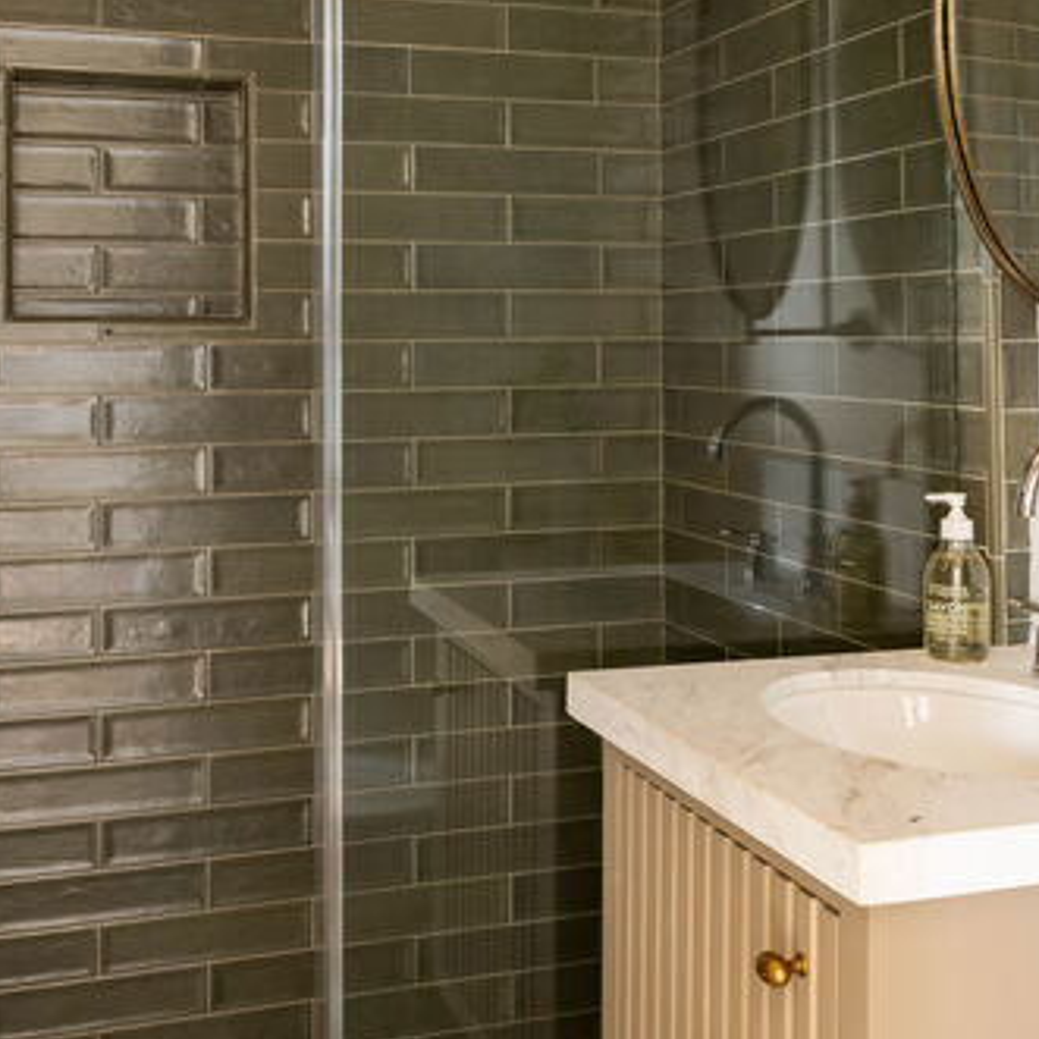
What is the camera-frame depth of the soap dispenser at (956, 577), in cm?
172.9
